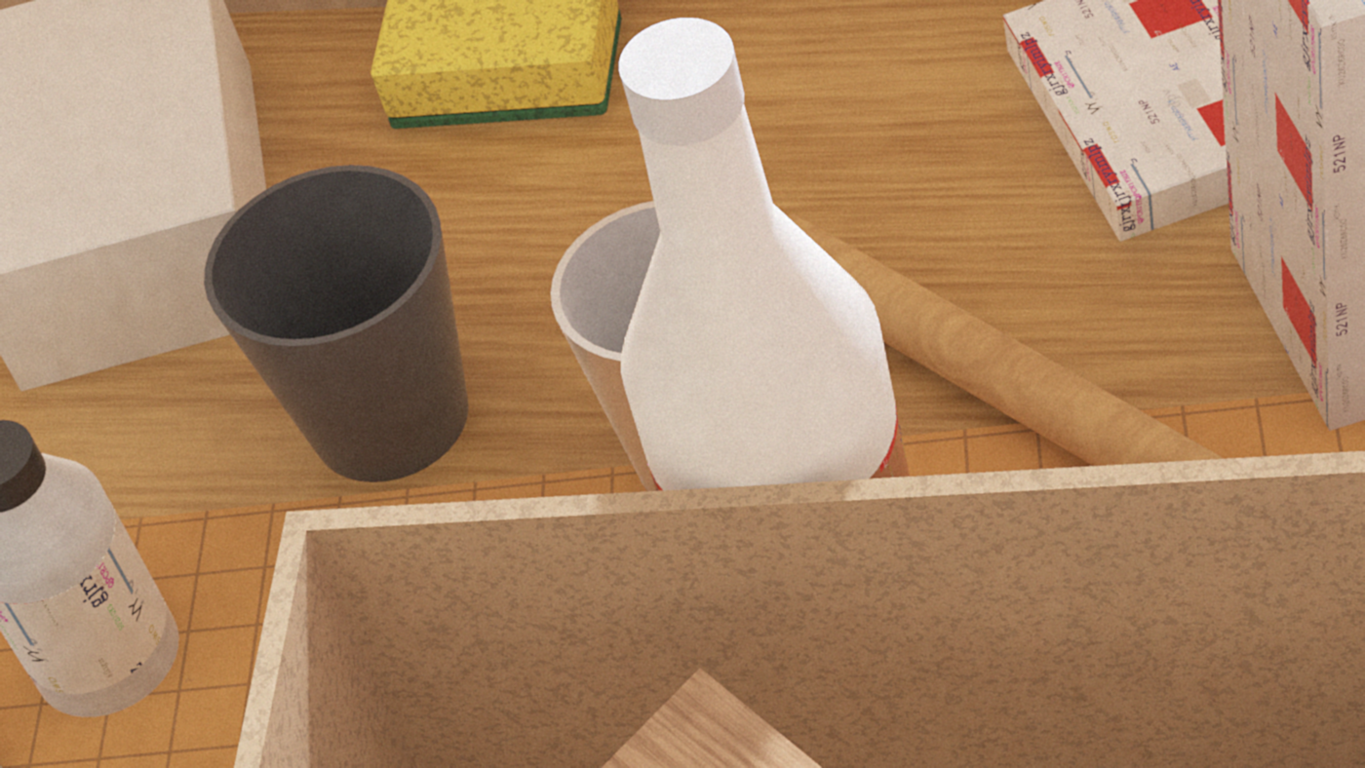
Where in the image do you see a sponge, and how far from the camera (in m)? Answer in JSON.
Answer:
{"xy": [494, 60], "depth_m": 1.149}

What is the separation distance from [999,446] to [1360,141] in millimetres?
189

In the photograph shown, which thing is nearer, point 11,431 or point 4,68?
point 11,431

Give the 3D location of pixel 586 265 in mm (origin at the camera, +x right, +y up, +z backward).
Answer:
(-34, 41, -986)

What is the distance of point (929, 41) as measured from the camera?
1.16m

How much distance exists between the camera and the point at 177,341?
1.12m

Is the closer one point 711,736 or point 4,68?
point 711,736

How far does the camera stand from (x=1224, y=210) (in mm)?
1069

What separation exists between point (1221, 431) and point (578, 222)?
0.909 ft

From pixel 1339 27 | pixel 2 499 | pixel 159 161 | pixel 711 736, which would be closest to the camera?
pixel 711 736

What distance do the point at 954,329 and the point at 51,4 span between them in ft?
1.37

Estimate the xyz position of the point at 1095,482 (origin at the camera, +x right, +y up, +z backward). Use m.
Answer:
(0.114, -0.027, -0.782)

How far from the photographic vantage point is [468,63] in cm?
115.1

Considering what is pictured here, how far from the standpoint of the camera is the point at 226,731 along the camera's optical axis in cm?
99.6

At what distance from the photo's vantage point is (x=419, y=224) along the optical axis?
103.1 centimetres

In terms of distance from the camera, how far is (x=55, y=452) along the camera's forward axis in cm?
109.9

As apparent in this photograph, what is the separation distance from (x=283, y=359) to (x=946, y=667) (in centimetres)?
27.6

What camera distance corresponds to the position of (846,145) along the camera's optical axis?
1128mm
